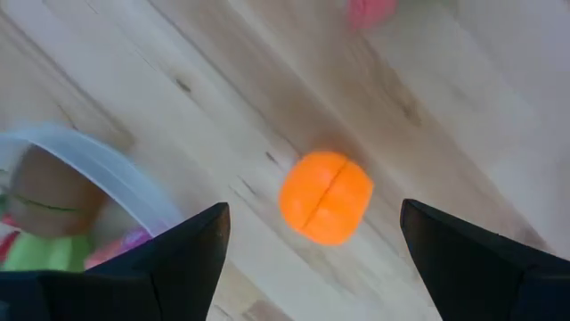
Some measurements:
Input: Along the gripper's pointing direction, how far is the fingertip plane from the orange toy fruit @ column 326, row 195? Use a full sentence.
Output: To be level with the orange toy fruit @ column 326, row 195, the gripper must still advance 39 mm.
